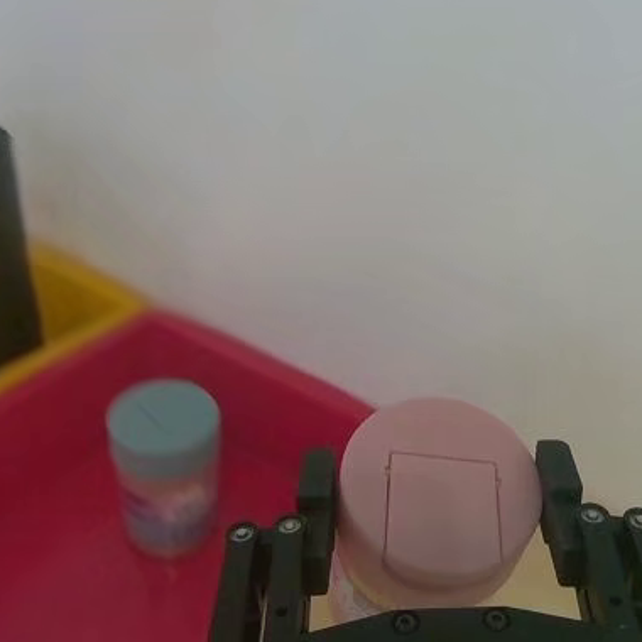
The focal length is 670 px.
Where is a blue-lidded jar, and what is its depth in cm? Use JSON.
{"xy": [161, 421], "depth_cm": 30.1}
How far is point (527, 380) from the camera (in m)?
0.314
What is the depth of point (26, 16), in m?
0.348
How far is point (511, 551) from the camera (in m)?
0.152
